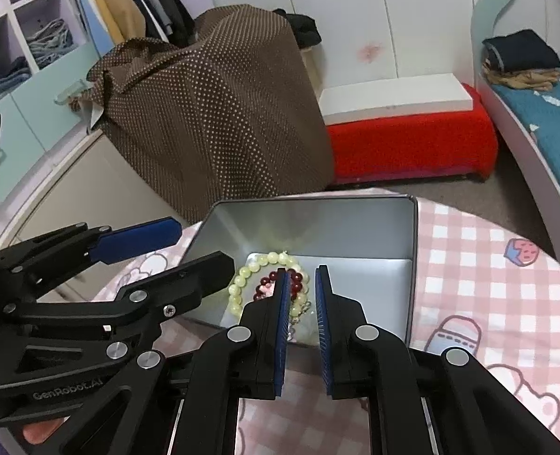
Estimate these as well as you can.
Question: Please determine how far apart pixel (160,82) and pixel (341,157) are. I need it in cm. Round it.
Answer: about 77 cm

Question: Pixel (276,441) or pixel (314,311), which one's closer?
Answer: pixel (276,441)

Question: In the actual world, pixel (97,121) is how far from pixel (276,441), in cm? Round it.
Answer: about 97 cm

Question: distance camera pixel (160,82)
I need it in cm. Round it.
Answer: about 63 cm

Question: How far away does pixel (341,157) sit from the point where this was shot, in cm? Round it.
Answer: about 115 cm

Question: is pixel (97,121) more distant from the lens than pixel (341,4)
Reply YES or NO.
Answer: NO

